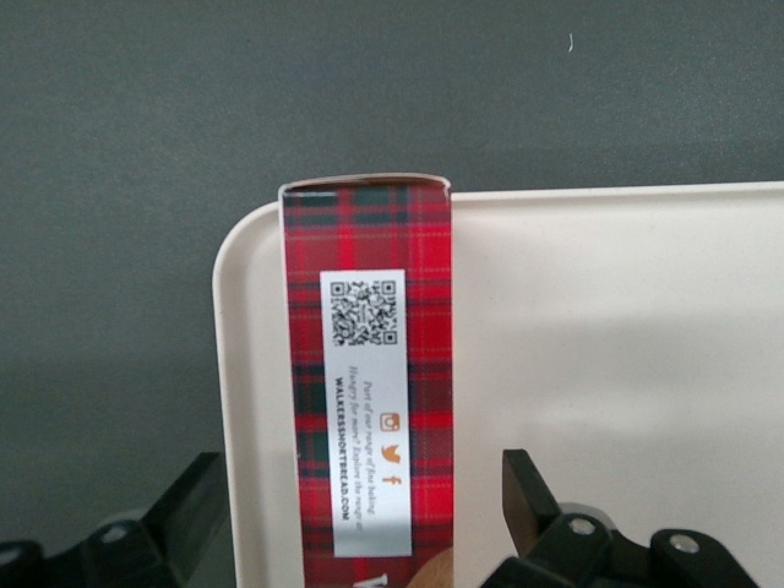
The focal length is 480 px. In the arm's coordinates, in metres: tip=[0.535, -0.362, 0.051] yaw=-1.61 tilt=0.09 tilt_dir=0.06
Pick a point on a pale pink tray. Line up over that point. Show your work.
Pale pink tray: pixel (614, 319)
Where the gripper would land: (360, 452)
Offset right in the image ~ 0.104 m
Offset up in the image ~ 0.041 m
Image right, in the arm's axes = (cos(yaw), sin(yaw)) = (cos(-1.61), sin(-1.61)) = (-0.039, -0.999)
Image up, in the arm's axes = (-sin(yaw), cos(yaw)) = (0.999, -0.039)
Move = offset right * image right + offset up * image up = 0.104 * (-0.039, -0.999) + 0.041 * (0.999, -0.039) = (0.037, -0.105) m
Target = tip + move = (0.535, -0.362) + (0.037, -0.105) = (0.572, -0.467) m
Length of the move = sqrt(0.037**2 + (-0.105)**2) = 0.111 m
Lined up to begin with (within 0.02 m)? 0.111 >= 0.02, so no
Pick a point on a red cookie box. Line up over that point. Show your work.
Red cookie box: pixel (369, 404)
Where the gripper would land: (360, 452)
Offset right in the image ~ 0.005 m
Offset up in the image ~ 0.023 m
Image right, in the arm's axes = (cos(yaw), sin(yaw)) = (cos(-1.61), sin(-1.61)) = (-0.039, -0.999)
Image up, in the arm's axes = (-sin(yaw), cos(yaw)) = (0.999, -0.039)
Move = offset right * image right + offset up * image up = 0.005 * (-0.039, -0.999) + 0.023 * (0.999, -0.039) = (0.023, -0.006) m
Target = tip + move = (0.535, -0.362) + (0.023, -0.006) = (0.558, -0.368) m
Length of the move = sqrt(0.023**2 + (-0.006)**2) = 0.024 m
Lined up to begin with (within 0.02 m)? 0.024 >= 0.02, so no
